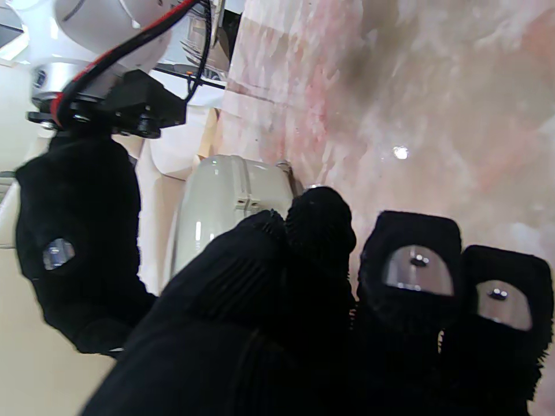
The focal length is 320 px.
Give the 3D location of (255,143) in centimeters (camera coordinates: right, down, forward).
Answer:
(-3.2, -9.8, 48.3)

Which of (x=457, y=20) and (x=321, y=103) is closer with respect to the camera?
(x=457, y=20)

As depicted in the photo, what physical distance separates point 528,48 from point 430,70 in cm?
5.4

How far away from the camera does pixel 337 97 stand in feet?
0.884

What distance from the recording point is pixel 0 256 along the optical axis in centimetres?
55.7

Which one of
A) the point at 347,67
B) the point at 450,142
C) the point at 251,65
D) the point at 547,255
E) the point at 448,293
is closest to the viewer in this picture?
the point at 448,293

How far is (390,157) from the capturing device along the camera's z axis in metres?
0.196

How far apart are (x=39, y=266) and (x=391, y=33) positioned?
26.8 centimetres

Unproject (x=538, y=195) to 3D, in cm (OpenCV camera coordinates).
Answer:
(9.9, -0.5, 11.4)

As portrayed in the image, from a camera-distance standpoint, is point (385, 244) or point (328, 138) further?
point (328, 138)

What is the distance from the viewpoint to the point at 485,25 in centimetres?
14.5

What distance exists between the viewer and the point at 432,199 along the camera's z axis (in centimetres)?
16.0

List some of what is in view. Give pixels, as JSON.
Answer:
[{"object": "suitcase shell", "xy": [223, 202]}]

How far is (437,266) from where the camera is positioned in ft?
0.204

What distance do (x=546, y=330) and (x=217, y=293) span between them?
0.065 metres

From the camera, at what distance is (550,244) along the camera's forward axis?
108mm

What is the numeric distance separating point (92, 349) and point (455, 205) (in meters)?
0.220

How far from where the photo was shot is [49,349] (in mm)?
490
